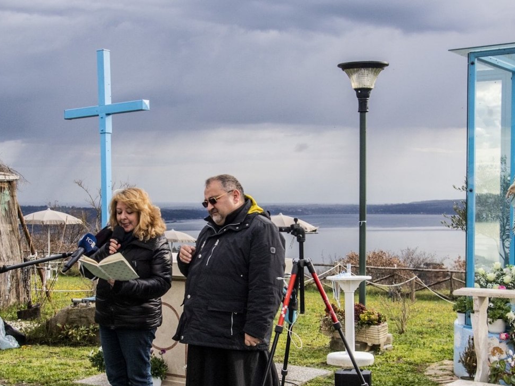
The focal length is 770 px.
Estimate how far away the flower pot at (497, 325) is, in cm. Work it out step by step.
Edge pixels: (487, 326), (505, 326)
True size ≈ 19.0 cm
Size in pixels = 505 - 487 = 18 px
Depth = focal length × true size / size in pixels = 770 × 19.0 / 18 = 812.8 cm
